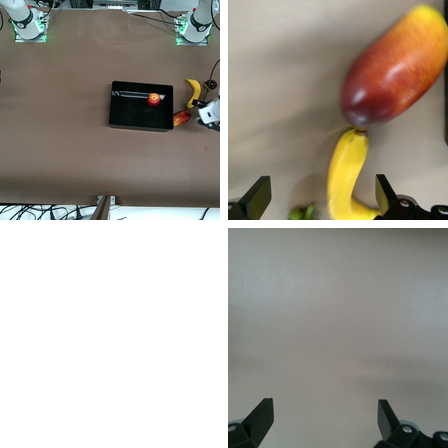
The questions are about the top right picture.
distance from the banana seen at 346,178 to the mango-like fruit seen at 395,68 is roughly 14 centimetres
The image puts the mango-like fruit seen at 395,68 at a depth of 14 centimetres.
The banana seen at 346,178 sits 21 centimetres from the camera.
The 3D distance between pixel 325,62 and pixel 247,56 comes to 8 centimetres.
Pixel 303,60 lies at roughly 18 centimetres from the camera.
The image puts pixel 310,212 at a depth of 27 centimetres.
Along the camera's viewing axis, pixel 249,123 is 21 centimetres out.
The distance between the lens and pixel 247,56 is 17 centimetres.
